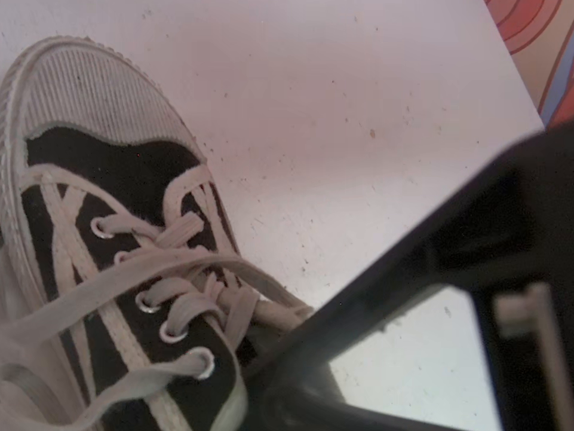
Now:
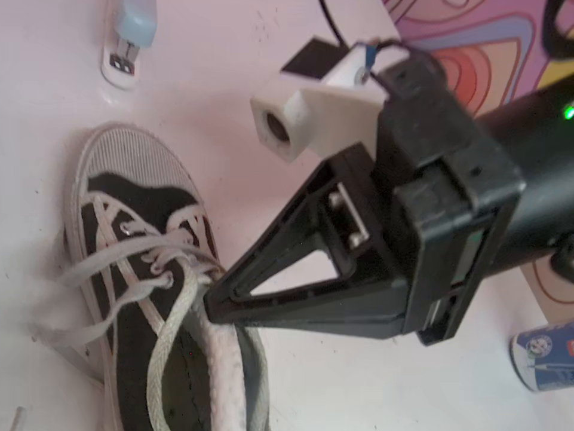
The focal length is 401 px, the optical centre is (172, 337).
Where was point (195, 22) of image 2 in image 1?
out of view
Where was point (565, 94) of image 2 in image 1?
moved
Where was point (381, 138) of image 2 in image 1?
moved
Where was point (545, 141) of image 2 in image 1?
out of view
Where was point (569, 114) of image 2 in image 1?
moved
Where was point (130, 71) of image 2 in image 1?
out of view
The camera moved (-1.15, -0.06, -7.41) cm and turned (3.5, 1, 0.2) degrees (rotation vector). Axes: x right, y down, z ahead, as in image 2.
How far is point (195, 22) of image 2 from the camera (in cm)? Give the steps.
In image 1: out of view, so can't triangulate
Estimated depth ≈ 38.2 cm
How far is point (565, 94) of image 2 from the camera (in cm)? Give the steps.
In image 1: it moved, so can't triangulate
Estimated depth ≈ 13.8 cm
